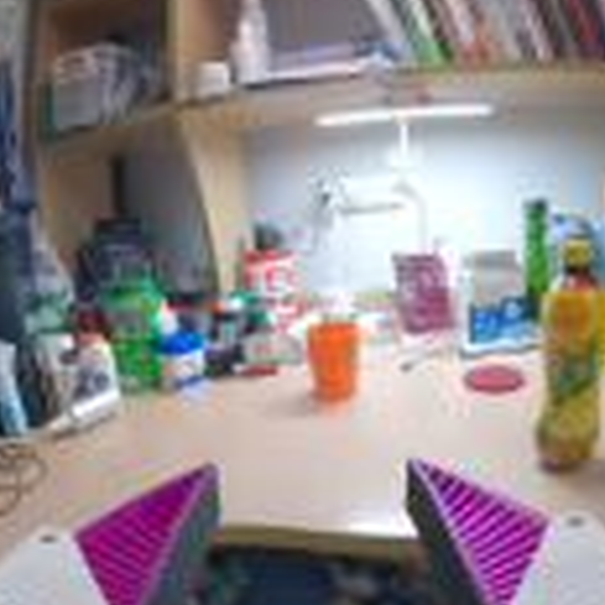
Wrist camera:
Prompt: So how much further back is the point at column 378, row 409 than the point at column 18, row 492, then?
Response: 18.6 centimetres.

Prompt: What is the distance between the point at column 299, row 7 and the point at column 86, row 487, measured point to point?
Response: 109.8 centimetres.

Prompt: what's the real distance the point at column 378, row 409 to the point at column 190, row 299
Response: 42.7 centimetres.

Prompt: Say the depth of the point at column 466, row 195.
Response: 97.6 centimetres.

